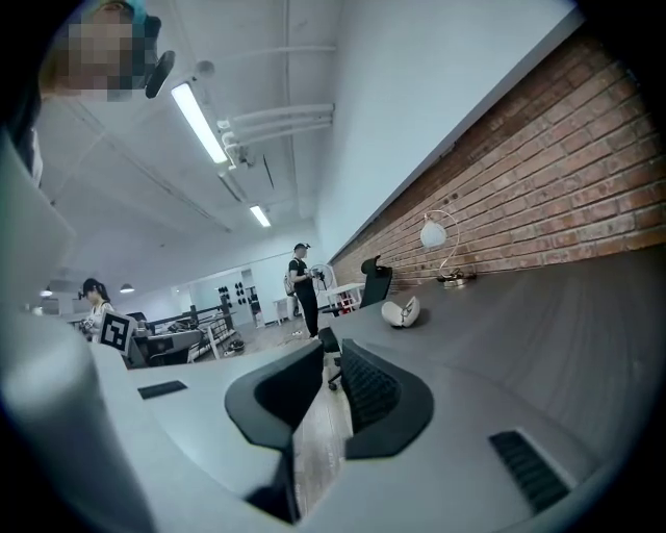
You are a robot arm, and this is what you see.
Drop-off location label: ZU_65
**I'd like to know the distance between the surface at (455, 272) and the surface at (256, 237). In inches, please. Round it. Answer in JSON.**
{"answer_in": 216}

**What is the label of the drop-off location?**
ZU_65

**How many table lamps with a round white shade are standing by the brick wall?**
One

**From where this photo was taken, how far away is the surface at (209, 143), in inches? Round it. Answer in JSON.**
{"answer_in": 53}

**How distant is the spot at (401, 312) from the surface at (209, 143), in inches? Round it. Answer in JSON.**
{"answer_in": 101}

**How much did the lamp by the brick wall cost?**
Can't tell from the photo

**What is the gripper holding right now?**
Nothing, it's empty

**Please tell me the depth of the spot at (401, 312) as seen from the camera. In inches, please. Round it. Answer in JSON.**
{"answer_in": 21}

